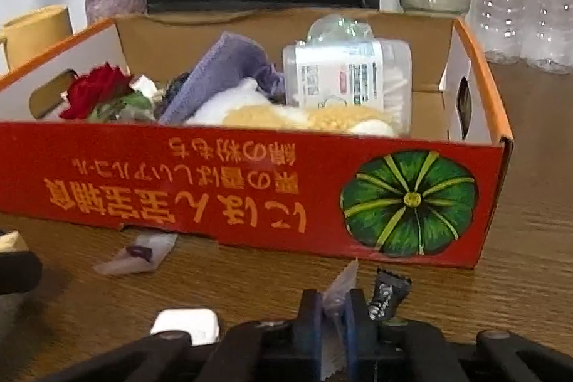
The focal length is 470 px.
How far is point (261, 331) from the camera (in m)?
0.094
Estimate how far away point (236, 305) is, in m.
0.201
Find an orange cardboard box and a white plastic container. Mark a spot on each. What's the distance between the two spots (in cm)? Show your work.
Orange cardboard box: at (415, 197), depth ≈ 19.7 cm
White plastic container: at (356, 73), depth ≈ 29.1 cm
Gap across the image ≈ 8.0 cm
Depth gap = 29.1 - 19.7 = 9.4 cm
Distance = √(gap across the image² + depth gap²) = √(8.0² + 9.4²) = 12.3 cm
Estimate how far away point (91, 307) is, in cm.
19.6
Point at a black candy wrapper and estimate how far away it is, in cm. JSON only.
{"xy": [391, 288], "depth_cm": 19.9}
